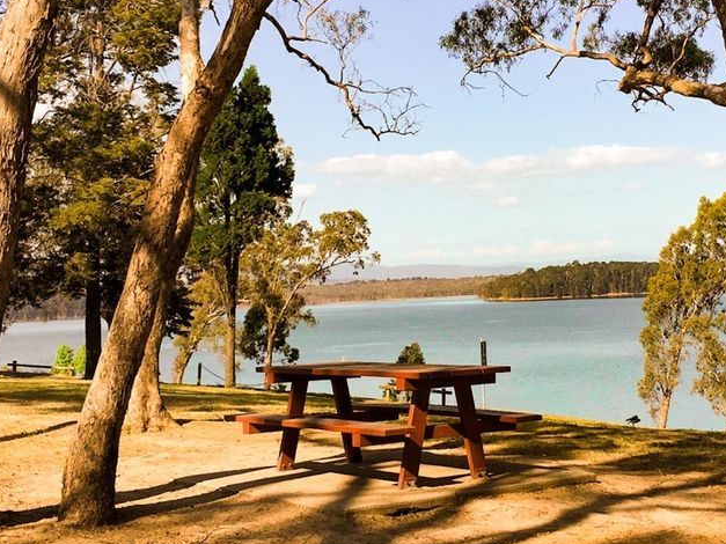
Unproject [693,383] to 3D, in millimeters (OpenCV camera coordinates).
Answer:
(10608, 3578, 30549)

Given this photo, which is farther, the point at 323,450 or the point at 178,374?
the point at 178,374

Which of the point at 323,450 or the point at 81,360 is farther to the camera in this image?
the point at 81,360

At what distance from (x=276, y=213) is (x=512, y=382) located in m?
31.0

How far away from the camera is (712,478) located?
7651mm

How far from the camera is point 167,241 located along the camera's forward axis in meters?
6.29

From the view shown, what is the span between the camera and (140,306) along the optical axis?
6.29 meters

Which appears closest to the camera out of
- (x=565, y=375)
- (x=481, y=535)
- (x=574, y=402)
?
(x=481, y=535)

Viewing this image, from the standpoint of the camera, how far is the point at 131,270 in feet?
20.2

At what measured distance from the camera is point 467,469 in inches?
310

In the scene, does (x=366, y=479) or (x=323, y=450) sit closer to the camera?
(x=366, y=479)

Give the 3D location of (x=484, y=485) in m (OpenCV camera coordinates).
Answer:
(0.90, 1.55, 7.12)

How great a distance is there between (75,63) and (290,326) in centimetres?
1128

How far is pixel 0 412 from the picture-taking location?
1257 centimetres

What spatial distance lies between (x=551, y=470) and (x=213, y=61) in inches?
164

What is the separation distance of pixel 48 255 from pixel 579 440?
68.8ft

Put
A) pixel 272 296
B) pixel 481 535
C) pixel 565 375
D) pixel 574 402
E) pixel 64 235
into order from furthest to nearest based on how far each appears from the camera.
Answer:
1. pixel 565 375
2. pixel 574 402
3. pixel 272 296
4. pixel 64 235
5. pixel 481 535

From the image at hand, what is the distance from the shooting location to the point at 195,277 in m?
31.1

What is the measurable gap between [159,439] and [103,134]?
16220 millimetres

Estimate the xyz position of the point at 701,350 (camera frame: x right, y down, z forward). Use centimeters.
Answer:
(1036, 239, 2903)

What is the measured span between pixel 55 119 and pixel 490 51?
587 inches

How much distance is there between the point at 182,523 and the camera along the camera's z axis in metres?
6.13

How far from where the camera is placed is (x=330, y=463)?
8.28 m
